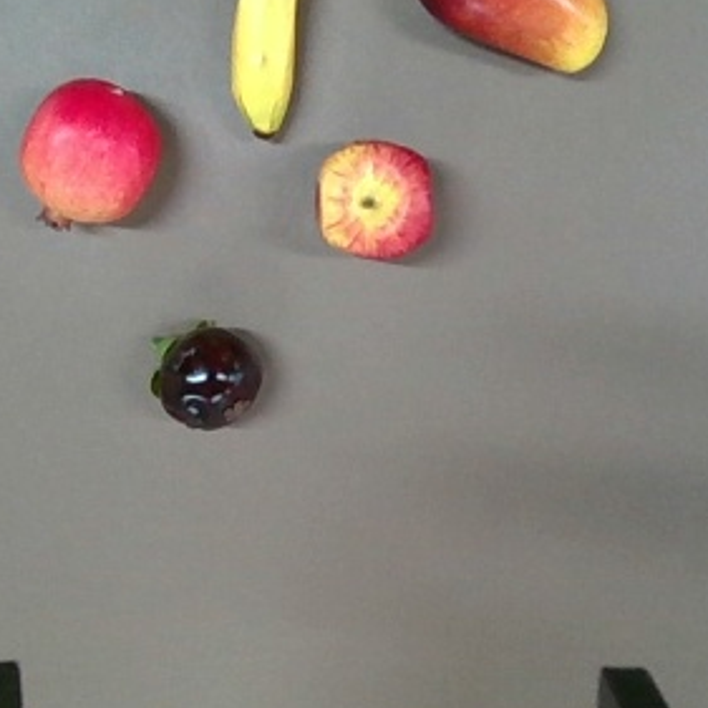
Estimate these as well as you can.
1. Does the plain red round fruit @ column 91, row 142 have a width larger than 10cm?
no
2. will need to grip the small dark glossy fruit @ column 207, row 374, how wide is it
6.1cm
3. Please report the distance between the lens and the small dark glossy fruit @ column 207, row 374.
55.8cm
